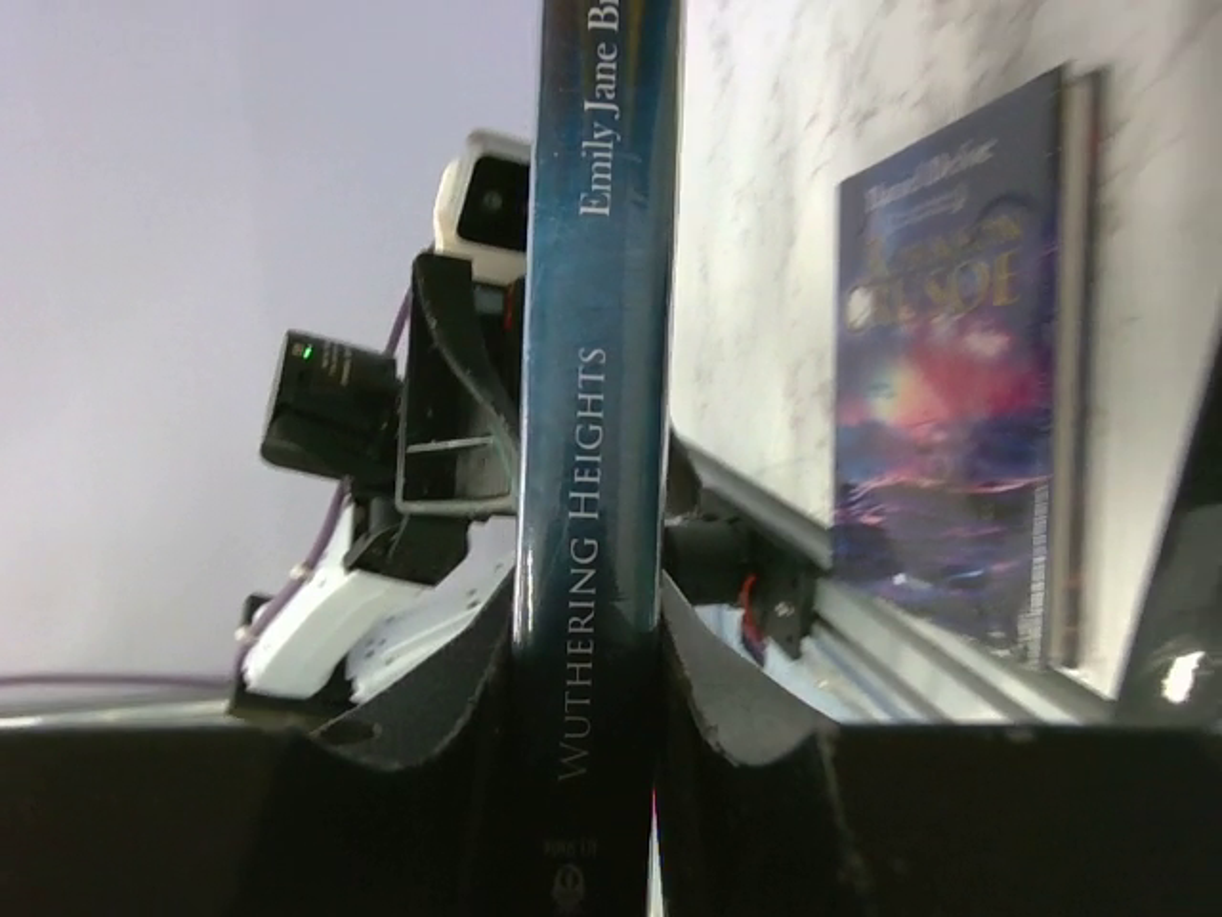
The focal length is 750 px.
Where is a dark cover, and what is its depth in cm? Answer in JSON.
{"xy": [583, 677], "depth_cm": 9.7}
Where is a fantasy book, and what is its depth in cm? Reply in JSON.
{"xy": [965, 230], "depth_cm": 30.3}
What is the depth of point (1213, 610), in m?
0.209
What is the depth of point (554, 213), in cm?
9.5
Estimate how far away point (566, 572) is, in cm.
9.7
